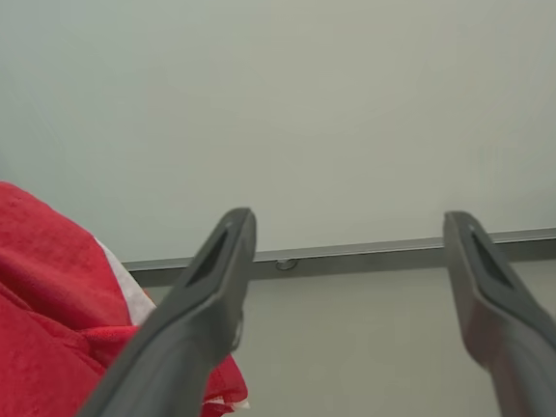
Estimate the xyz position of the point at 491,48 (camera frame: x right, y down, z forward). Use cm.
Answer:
(24.6, -18.4, 51.2)

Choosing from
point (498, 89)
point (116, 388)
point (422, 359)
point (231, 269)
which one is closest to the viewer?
point (116, 388)

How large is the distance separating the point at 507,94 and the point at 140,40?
45.4 cm

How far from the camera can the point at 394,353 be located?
0.640m

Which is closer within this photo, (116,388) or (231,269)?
(116,388)

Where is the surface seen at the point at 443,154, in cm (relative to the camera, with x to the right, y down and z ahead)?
(21.9, -7.0, 60.3)

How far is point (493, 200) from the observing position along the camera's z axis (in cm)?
62.9

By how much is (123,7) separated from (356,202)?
0.391 meters

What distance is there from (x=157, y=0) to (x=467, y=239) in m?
0.559

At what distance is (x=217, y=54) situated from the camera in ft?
1.920

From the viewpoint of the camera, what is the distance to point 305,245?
2.454 feet

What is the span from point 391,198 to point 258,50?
27.2cm

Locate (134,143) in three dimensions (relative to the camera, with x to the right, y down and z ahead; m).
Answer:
(-0.201, -0.093, 0.693)

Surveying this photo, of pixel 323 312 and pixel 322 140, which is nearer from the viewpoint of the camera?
pixel 322 140

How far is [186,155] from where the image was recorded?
27.07 inches

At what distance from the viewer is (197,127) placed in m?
0.656

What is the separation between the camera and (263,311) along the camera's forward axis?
0.776m

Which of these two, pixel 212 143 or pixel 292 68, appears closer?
pixel 292 68

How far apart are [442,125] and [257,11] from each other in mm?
267

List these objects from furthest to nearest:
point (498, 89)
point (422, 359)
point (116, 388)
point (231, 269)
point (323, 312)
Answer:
point (323, 312), point (422, 359), point (498, 89), point (231, 269), point (116, 388)

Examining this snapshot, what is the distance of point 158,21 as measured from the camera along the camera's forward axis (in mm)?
576

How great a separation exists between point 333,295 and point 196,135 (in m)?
0.327

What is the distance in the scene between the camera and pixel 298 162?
0.656 meters
